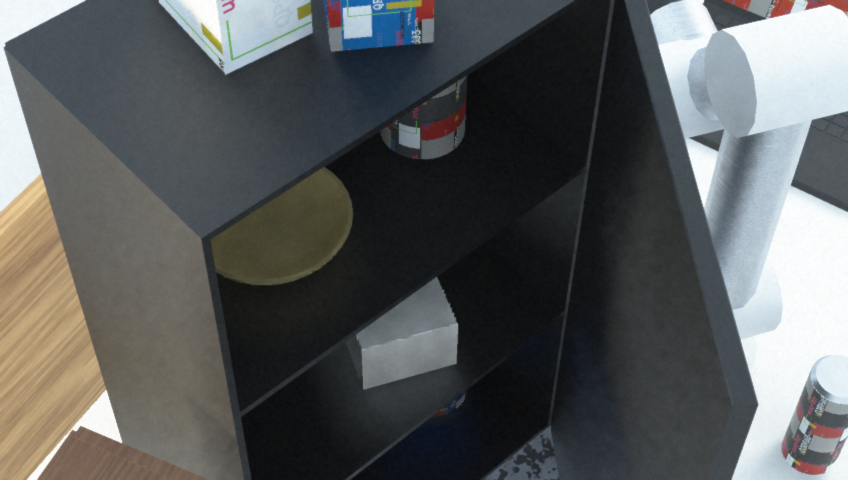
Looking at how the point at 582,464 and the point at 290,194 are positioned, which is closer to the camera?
the point at 290,194

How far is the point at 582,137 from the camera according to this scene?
105.9cm

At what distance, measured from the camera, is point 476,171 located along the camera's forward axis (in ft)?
3.514

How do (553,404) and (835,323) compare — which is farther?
(835,323)

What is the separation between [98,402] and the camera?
1.385 metres

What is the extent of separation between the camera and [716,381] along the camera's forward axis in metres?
0.748

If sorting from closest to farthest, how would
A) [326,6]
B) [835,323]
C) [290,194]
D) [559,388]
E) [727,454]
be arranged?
1. [727,454]
2. [326,6]
3. [290,194]
4. [559,388]
5. [835,323]

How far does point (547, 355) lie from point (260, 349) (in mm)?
396

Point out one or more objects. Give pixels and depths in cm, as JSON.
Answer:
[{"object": "can", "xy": [819, 418], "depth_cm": 126.7}]

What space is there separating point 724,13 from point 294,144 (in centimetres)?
103.4

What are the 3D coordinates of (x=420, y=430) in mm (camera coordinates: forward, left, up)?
(1362, 3, -184)

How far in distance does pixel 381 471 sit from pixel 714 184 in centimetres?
41.4

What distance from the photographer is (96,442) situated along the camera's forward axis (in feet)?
3.076

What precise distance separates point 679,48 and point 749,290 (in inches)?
9.32

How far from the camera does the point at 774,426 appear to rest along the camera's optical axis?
4.514ft

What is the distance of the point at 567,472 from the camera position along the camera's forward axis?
127.9 centimetres

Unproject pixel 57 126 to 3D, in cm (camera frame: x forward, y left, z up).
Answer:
(88.2, 23.0, 7.1)

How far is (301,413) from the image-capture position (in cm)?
115.3
